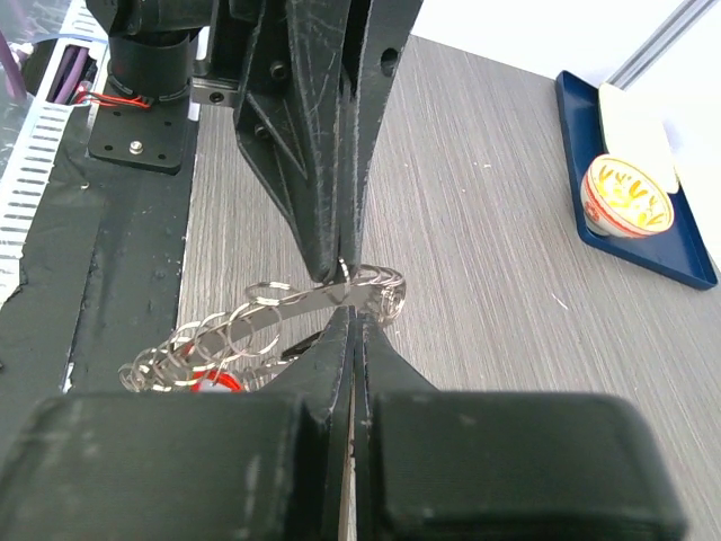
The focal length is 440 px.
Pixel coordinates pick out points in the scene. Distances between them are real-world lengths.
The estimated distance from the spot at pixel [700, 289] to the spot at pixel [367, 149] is 23.5 inches.
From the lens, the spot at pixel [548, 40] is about 28.6 inches away.
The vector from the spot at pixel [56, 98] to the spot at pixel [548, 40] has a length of 28.0 inches.
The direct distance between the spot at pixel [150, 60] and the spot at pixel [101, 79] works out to 3.1 inches.
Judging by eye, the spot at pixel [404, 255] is 16.5 inches from the camera.
